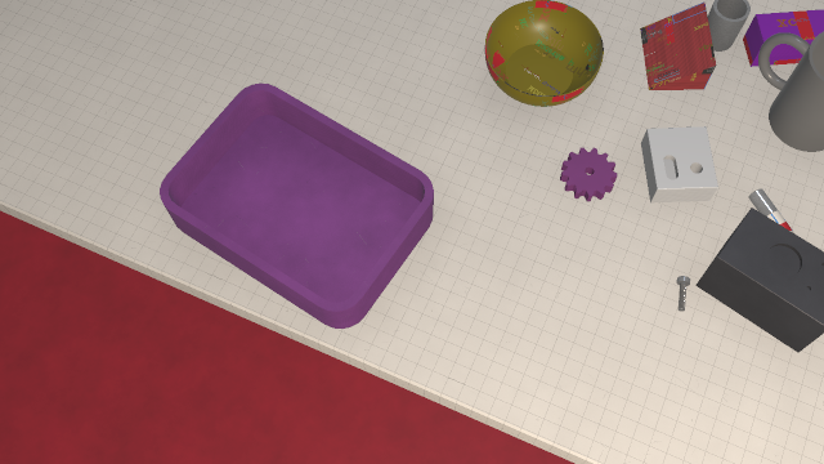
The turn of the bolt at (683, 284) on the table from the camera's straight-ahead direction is 13°.
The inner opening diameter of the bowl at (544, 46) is 11.0 centimeters.
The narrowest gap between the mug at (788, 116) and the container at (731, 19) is 3.5 centimeters.
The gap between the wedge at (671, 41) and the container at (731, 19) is 0.4 centimeters.
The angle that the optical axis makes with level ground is 65°.
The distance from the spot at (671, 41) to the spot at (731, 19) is 5.9 centimeters.
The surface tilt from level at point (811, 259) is 0°.
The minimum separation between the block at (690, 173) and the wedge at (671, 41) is 5.8 centimeters.
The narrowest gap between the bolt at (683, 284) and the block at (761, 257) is 0.6 centimeters.
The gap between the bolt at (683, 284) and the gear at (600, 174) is 9.9 centimeters.
